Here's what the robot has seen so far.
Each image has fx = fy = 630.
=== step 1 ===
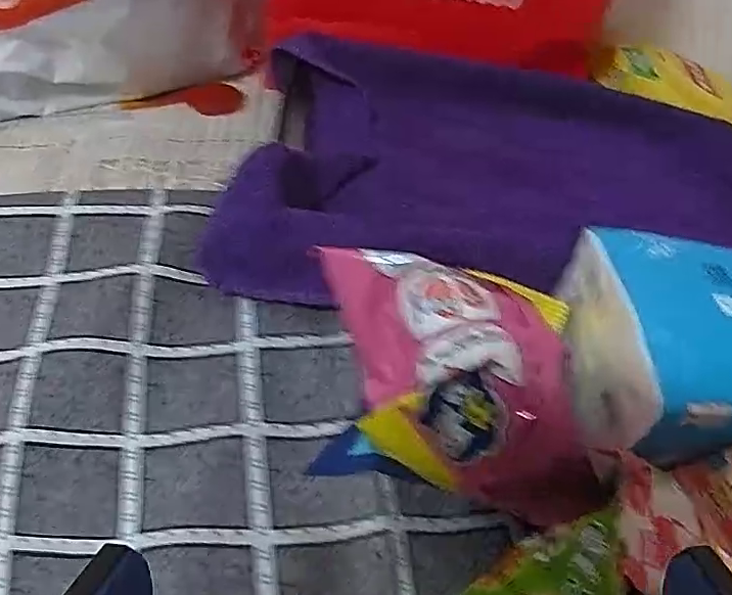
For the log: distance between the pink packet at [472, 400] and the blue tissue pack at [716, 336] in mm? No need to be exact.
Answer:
About 95mm.
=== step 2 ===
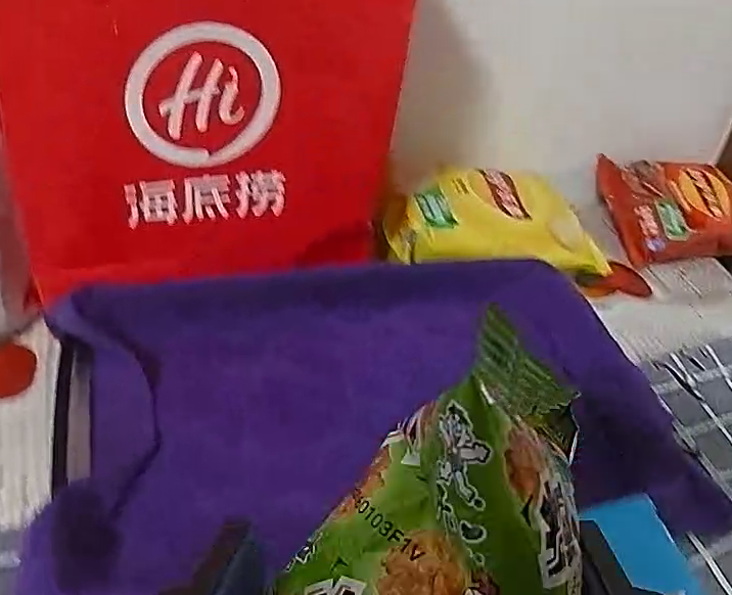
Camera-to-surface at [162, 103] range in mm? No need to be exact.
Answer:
About 318mm.
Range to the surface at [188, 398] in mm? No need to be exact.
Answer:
About 355mm.
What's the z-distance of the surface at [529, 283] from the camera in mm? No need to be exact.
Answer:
About 443mm.
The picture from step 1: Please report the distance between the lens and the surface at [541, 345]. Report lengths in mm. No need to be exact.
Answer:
About 169mm.
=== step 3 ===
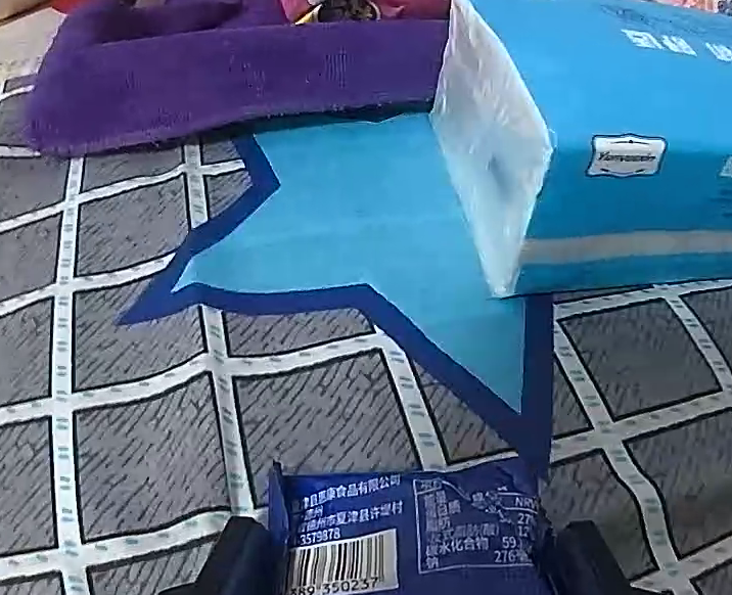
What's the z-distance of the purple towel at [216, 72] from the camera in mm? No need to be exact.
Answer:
About 191mm.
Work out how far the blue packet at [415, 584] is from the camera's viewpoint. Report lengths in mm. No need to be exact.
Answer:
About 97mm.
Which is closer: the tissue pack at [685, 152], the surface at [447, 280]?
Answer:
The tissue pack at [685, 152].
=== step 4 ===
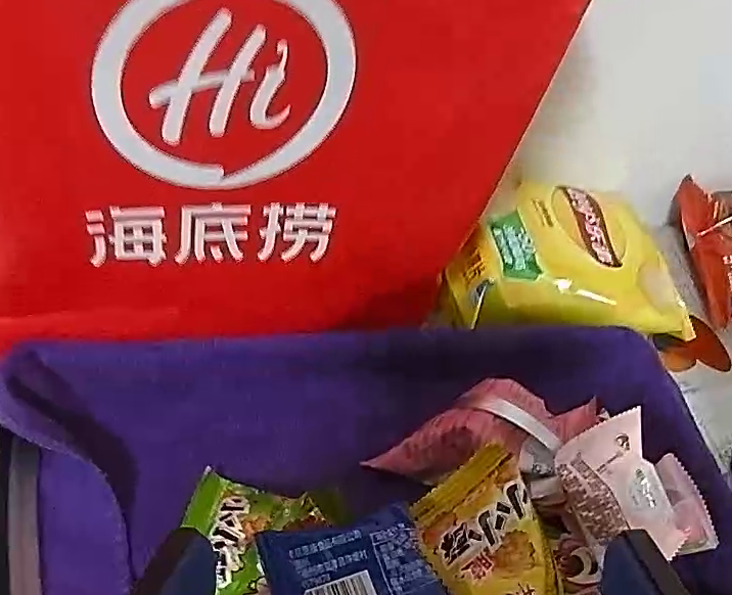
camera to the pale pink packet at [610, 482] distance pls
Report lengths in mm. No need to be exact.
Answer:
About 237mm.
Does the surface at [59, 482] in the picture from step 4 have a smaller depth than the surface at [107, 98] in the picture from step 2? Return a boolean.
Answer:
True
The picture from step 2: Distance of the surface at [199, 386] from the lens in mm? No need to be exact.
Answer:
About 362mm.
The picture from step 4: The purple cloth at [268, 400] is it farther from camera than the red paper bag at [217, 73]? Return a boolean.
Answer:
True
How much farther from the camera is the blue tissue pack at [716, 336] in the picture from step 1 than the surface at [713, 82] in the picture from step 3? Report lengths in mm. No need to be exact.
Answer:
46mm.
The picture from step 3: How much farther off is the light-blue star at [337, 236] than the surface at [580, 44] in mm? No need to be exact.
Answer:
About 31mm.
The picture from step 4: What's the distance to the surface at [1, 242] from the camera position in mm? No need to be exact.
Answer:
About 205mm.
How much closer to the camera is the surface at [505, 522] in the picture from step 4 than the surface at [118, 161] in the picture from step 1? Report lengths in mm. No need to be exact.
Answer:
104mm.
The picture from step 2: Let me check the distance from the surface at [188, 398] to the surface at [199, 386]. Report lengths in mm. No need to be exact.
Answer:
About 10mm.
